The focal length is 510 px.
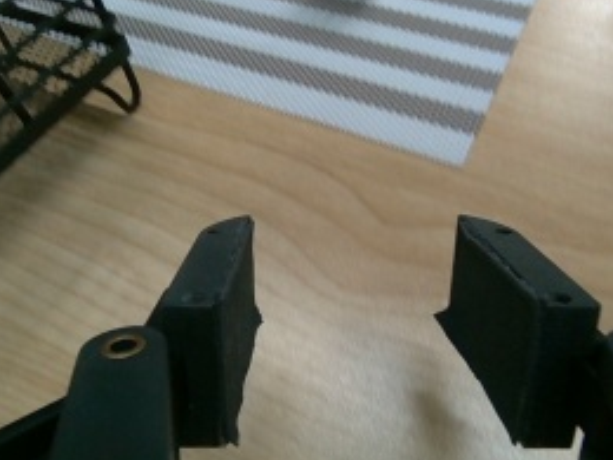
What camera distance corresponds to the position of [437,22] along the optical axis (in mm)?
204

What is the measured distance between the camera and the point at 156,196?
0.164m

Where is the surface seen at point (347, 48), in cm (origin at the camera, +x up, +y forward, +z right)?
(7.1, 19.8, 1.6)

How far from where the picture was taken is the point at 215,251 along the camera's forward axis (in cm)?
8.7

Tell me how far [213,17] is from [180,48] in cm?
2.3

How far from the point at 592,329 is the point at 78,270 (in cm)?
13.4

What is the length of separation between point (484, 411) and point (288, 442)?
4.7cm

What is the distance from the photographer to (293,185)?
16.3 centimetres

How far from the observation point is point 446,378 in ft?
0.415

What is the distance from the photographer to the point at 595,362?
0.226 ft

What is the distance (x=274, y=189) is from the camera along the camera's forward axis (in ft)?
0.533

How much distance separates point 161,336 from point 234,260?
0.019m

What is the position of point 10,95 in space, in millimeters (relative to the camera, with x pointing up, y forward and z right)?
(39, 148, -86)

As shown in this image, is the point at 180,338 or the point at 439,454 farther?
the point at 439,454

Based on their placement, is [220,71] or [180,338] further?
[220,71]

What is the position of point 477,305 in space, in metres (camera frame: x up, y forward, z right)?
(-0.013, 0.089, 0.030)

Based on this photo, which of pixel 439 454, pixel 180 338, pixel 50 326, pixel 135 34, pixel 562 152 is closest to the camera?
pixel 180 338

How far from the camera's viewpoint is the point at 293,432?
12.2cm

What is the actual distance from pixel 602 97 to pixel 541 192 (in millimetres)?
50

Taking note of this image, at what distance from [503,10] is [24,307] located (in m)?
0.203

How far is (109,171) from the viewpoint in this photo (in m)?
0.172

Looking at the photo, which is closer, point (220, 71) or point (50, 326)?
point (50, 326)

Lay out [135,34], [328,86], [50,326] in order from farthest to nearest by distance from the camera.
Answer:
[135,34]
[328,86]
[50,326]
